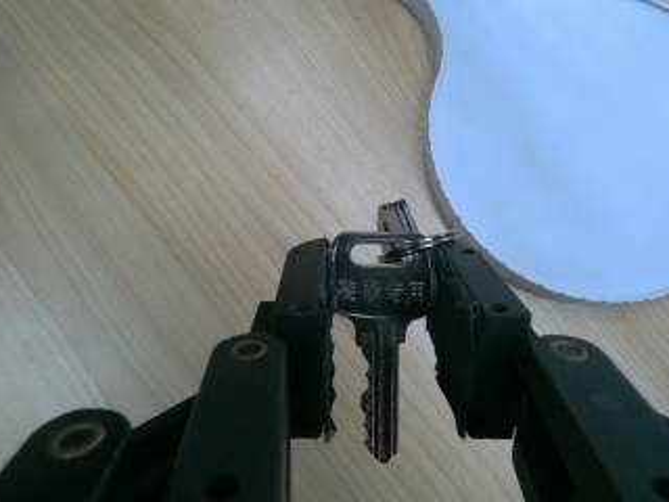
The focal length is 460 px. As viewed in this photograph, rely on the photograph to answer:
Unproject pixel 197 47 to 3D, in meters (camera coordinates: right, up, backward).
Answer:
(-0.076, 0.113, -0.251)

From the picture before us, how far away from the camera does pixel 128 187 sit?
238mm

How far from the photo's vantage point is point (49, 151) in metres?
0.243

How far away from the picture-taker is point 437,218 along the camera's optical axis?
23.1 cm

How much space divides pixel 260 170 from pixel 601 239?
173 mm

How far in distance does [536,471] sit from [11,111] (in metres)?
0.294

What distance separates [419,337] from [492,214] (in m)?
0.070

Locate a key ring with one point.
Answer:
[417,245]

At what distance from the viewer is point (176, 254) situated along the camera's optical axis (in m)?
0.231

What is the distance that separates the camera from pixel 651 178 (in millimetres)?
223

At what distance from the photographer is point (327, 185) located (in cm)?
23.6

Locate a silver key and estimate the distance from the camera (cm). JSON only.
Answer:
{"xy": [381, 291], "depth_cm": 8.2}

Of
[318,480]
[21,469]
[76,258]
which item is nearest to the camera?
[21,469]

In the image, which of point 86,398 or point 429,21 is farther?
point 429,21

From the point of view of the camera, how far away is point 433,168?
0.738 feet

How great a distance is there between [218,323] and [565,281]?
0.167 metres

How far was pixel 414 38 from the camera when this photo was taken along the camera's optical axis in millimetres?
249

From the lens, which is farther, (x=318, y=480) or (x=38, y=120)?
(x=38, y=120)

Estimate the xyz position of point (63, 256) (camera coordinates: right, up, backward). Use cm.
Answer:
(-13.8, -0.3, -23.3)
